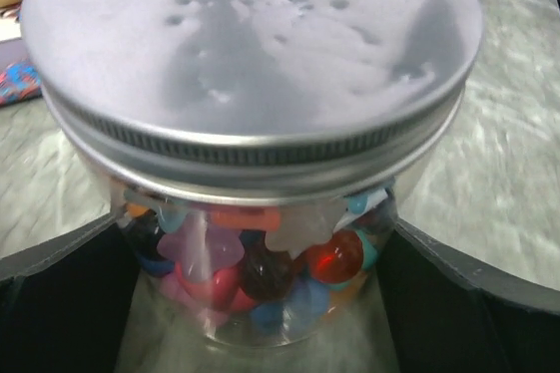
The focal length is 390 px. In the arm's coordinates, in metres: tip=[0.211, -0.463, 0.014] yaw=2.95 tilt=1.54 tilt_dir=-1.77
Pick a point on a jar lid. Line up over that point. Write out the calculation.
Jar lid: at (234, 65)
Where the gripper would land: (260, 216)
Error right in the picture: about -0.006 m
Error up in the picture: about -0.028 m (as if seen from straight overhead; perspective puts the point's pixel above the landing spot)
Picture right, in the arm's axes = (cos(yaw), sin(yaw)) = (cos(2.95), sin(2.95)) = (-0.982, 0.190)
Picture up, in the arm's axes = (-sin(yaw), cos(yaw)) = (-0.190, -0.982)
Move = error right * picture right + error up * picture up = -0.006 * (-0.982, 0.190) + (-0.028) * (-0.190, -0.982) = (0.011, 0.026) m
New position = tip + move = (0.211, -0.463) + (0.011, 0.026) = (0.222, -0.437) m
Distance to move = sqrt(0.011^2 + 0.026^2) = 0.028 m
Already lined up (within 0.02 m)? 0.028 >= 0.02, so no
